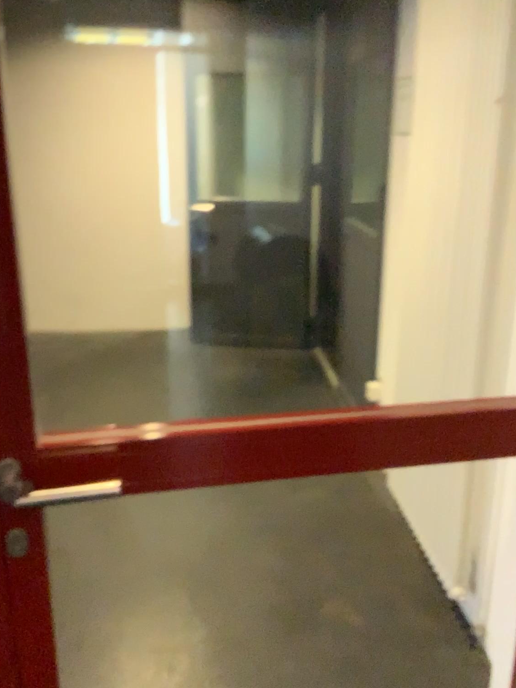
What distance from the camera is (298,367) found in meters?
4.86

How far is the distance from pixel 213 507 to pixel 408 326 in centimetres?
125

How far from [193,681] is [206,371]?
9.45ft

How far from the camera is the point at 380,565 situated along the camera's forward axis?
2697 mm

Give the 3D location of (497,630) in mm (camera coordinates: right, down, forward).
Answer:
(624, 749, 1893)

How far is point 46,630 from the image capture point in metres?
1.18

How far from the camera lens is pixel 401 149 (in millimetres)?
2396

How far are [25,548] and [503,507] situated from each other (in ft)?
4.47

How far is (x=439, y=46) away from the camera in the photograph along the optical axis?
7.11ft

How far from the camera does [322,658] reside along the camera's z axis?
222cm

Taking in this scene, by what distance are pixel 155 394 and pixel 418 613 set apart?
234 cm

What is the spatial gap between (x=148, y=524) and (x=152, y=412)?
1123mm

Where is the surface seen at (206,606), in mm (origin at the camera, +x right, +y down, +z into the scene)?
(-171, 879, 2460)

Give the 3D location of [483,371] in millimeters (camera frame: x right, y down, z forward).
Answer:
(656, 79, 2125)

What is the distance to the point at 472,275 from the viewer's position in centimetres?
221

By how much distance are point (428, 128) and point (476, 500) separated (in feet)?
3.78

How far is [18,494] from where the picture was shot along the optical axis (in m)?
1.07

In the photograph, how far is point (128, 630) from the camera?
7.67 ft
